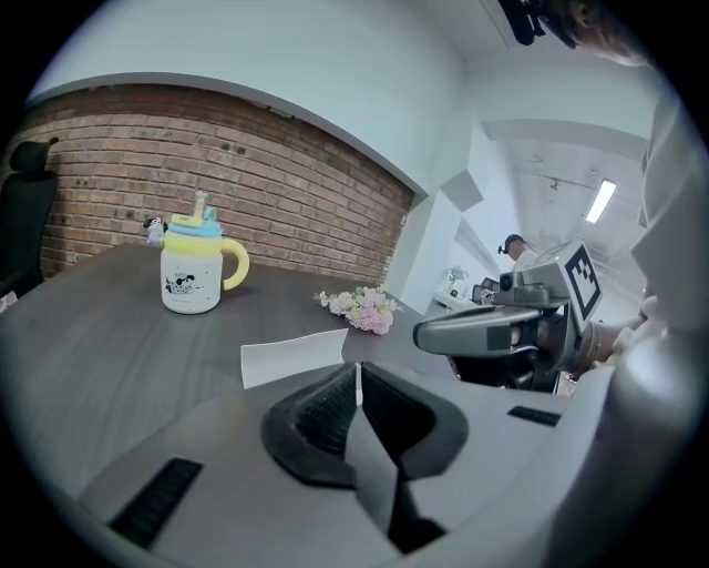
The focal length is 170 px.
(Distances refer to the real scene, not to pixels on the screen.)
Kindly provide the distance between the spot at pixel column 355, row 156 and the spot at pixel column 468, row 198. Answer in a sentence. In the real scene, the spot at pixel column 355, row 156 and the spot at pixel column 468, row 198 are separated by 858mm, point to point.
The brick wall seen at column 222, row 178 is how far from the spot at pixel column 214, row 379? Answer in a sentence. The distance separating the spot at pixel column 214, row 379 and the brick wall seen at column 222, row 178 is roughly 774mm.
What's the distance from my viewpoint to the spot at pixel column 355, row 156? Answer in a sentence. From where the picture was taken, the spot at pixel column 355, row 156 is about 779mm away.
